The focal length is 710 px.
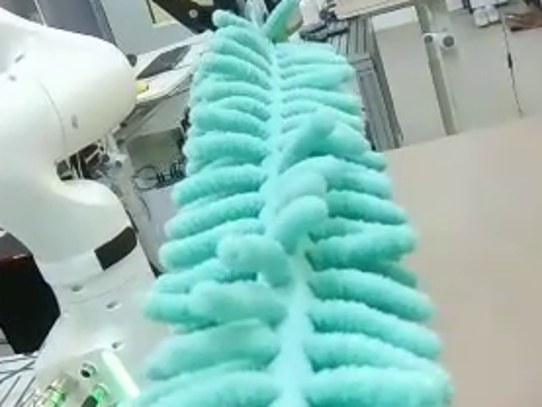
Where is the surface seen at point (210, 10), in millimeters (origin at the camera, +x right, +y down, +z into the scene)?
(-34, -107, 381)

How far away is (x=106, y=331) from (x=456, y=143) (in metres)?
0.464

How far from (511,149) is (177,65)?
194.6 centimetres

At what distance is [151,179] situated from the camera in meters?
2.487

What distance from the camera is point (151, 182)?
8.151 feet

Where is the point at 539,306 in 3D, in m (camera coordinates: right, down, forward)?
(0.199, 0.075, 0.492)

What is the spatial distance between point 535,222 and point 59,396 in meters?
0.530

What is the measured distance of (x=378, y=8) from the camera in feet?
6.477

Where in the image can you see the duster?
[278,329]

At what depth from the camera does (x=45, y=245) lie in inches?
27.35

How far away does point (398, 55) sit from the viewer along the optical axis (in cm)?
376.6

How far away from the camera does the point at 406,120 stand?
339.1 centimetres

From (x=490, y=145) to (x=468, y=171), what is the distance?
0.068m

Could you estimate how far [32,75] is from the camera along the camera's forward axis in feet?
2.160

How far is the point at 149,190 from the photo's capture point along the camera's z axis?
2479mm
